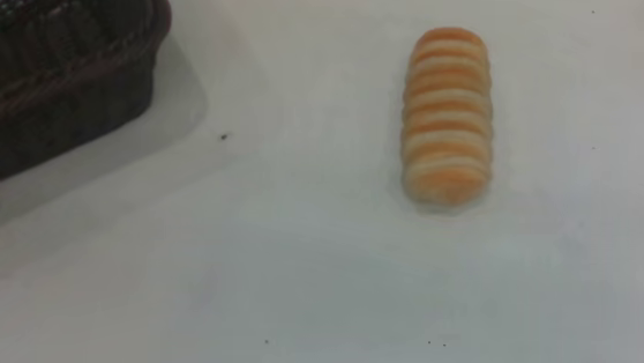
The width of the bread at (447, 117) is 6.3 centimetres.
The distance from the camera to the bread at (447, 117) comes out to 47.8 centimetres.
